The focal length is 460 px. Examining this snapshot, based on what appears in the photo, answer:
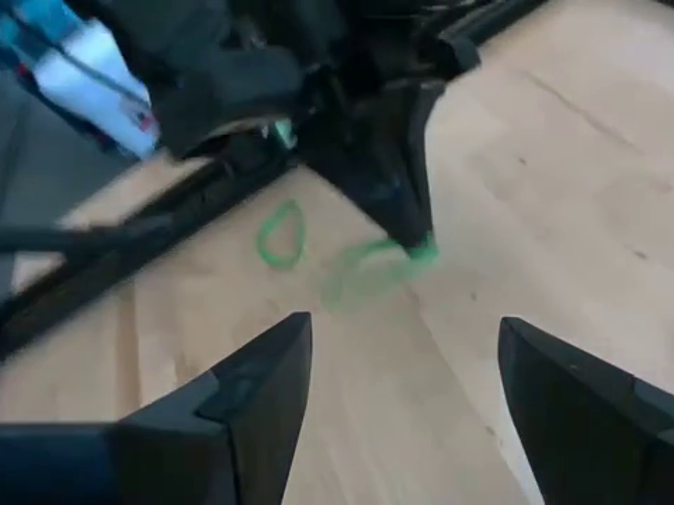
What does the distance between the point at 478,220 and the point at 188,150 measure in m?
0.22

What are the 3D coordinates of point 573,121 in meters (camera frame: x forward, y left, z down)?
(0.332, -0.178, -0.099)

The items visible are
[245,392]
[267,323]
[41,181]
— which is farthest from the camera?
[41,181]

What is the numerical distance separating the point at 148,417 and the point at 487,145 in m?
0.35

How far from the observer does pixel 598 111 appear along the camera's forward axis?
1.067 feet

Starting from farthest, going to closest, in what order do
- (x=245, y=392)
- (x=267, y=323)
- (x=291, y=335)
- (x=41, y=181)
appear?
(x=41, y=181)
(x=267, y=323)
(x=291, y=335)
(x=245, y=392)

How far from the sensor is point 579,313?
0.853 feet

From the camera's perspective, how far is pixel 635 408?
0.06 metres

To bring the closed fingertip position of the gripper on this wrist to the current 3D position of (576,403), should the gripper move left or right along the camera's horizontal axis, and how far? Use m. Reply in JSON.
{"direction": "right", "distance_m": 0.021}

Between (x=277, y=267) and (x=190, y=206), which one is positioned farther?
(x=190, y=206)

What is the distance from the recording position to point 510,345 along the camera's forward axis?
9.7cm

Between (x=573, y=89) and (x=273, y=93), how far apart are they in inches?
11.39

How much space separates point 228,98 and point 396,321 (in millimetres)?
207

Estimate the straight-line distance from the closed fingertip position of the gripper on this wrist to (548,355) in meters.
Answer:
0.03

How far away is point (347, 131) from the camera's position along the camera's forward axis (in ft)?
0.67

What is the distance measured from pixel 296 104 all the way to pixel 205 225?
1.027 feet

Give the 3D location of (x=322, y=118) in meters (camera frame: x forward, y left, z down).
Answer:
(0.197, 0.006, -0.057)

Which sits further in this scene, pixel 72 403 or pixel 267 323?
pixel 72 403

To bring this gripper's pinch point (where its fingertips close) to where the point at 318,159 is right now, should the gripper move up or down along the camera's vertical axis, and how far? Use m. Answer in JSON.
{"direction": "up", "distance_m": 0.064}

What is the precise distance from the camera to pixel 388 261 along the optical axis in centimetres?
34.5

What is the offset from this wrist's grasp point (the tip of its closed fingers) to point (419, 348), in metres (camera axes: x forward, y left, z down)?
(0.188, -0.036, 0.044)

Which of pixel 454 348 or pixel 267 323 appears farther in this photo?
pixel 267 323

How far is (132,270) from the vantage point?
0.48 metres

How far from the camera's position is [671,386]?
22.0 cm

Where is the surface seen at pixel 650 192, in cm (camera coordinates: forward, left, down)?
(27.6, -19.9, -3.8)

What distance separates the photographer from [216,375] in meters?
0.07

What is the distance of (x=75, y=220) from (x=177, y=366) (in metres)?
0.33
